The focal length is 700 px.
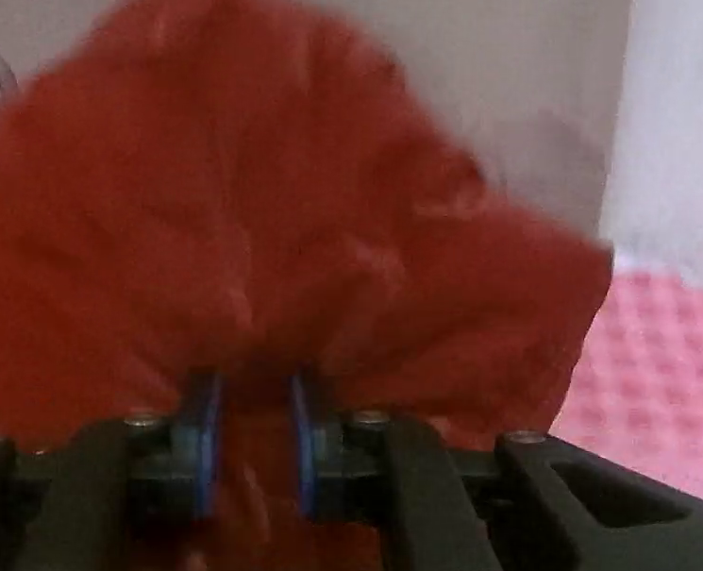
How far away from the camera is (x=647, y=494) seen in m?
0.076

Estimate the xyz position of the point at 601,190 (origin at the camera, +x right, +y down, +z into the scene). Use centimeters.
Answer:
(13.7, -5.0, 36.9)

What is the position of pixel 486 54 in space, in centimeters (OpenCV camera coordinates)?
(7.2, -11.8, 34.9)

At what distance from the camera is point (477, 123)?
0.370 m

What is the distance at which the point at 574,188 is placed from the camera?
0.372 metres

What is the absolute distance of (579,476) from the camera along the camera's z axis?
0.270ft

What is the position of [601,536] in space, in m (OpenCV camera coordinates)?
(0.026, 0.026, 0.066)

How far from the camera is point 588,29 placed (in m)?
0.328

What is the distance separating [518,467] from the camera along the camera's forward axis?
0.272 ft

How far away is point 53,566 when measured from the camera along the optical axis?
5.9 centimetres

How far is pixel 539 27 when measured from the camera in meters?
0.335

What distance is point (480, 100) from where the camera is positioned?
0.363 metres
